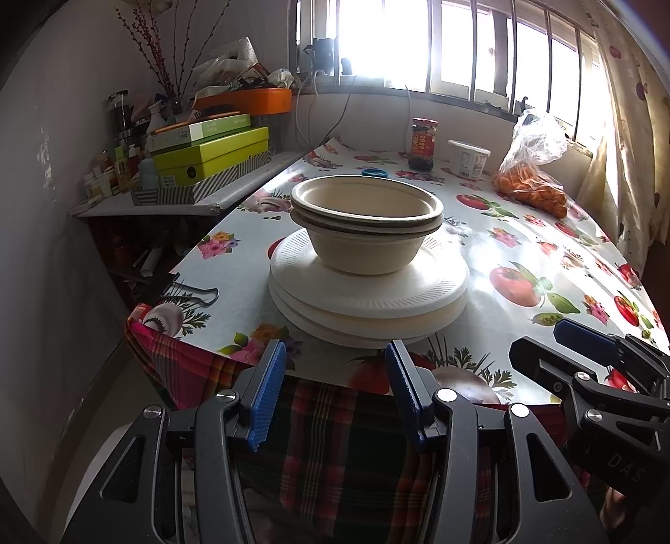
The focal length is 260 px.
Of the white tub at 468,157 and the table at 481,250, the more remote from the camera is the white tub.
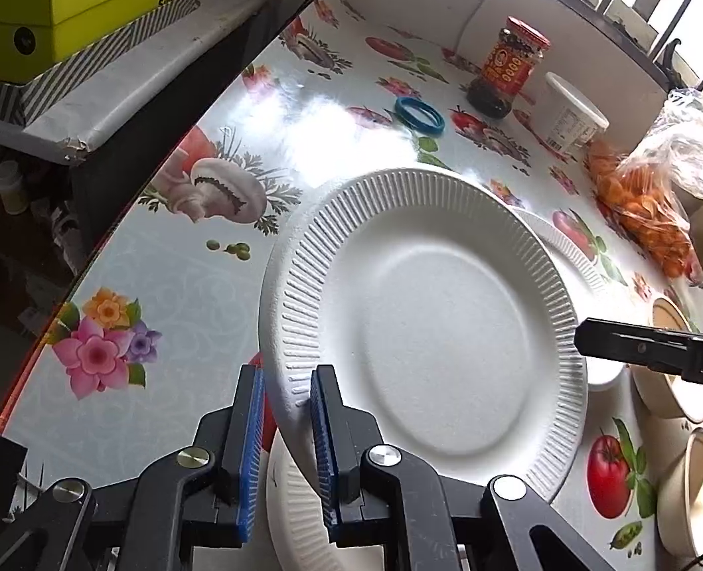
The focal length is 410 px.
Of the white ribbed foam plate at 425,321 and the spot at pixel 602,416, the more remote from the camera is the spot at pixel 602,416.
